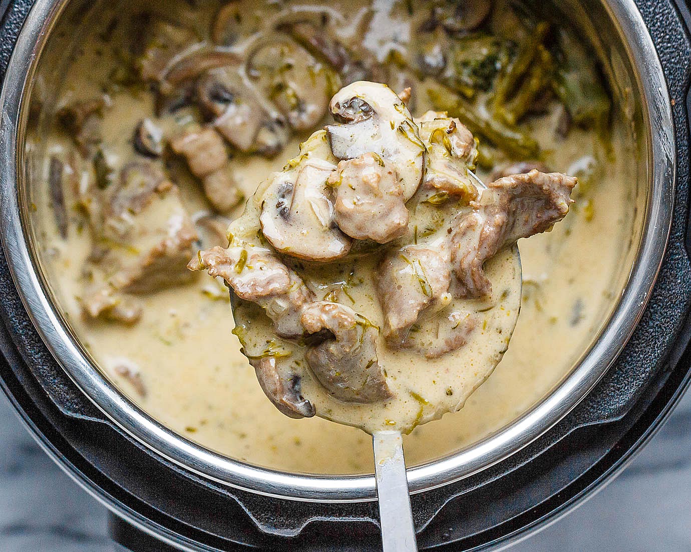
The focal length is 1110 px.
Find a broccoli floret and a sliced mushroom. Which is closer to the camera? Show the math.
Broccoli floret: at (479, 61), depth ≈ 43.9 cm
Sliced mushroom: at (305, 206), depth ≈ 35.3 cm
Compare the depths: 35.3 < 43.9
Closer: sliced mushroom
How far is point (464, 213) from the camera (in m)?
0.361
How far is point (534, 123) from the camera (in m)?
0.442
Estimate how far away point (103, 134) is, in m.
0.437
